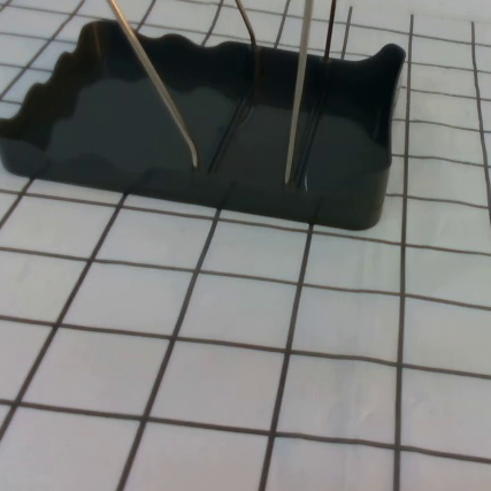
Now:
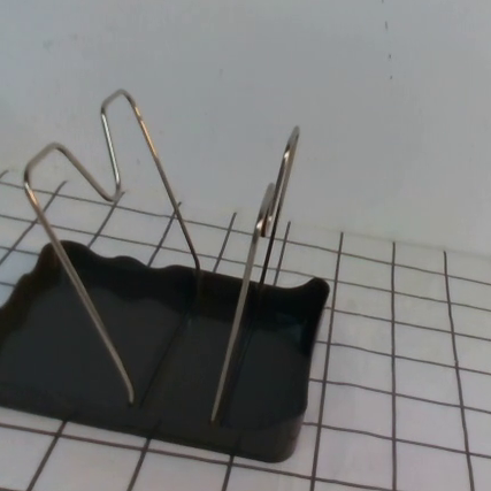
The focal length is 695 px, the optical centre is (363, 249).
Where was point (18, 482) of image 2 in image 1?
[81, 249]
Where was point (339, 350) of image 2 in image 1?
[420, 126]
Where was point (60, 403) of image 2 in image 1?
[120, 169]
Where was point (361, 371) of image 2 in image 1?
[447, 146]
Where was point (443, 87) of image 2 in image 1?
out of view
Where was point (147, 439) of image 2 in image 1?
[218, 209]
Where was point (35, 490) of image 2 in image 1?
[99, 256]
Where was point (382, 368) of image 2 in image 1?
[470, 142]
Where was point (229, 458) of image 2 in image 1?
[308, 226]
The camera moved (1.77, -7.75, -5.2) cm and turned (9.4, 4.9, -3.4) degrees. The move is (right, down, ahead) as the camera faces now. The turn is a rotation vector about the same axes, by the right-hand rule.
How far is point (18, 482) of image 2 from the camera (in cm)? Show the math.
Match in image 1: (81, 249)
Lens distortion: small
Corrected for the turn = (81, 249) rotated by (-9.4, -4.9, 3.4) degrees = (2, 347)
Disparity in y = 347 - 482 = -135 px
Pixels from centre = 347 - 249 = 98 px
Depth = (focal length * move down - pixels from centre * move ahead) / disparity = (695 * (-7.75) - 98 * (-5.2)) / (-135) = (-5386.25 - (-509.6)) / (-135) = -4876.65 / (-135) = 36.1 cm
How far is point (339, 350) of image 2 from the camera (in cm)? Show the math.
Match in image 1: (420, 126)
Lens distortion: small
Corrected for the turn = (420, 126) rotated by (-9.4, -4.9, 3.4) degrees = (364, 243)
Disparity in y = 243 - 350 = -107 px
Pixels from centre = 243 - 249 = -6 px
Depth = (focal length * move down - pixels from centre * move ahead) / disparity = (695 * (-7.75) - (-6) * (-5.2)) / (-107) = (-5386.25 - 31.2) / (-107) = -5417.45 / (-107) = 50.6 cm
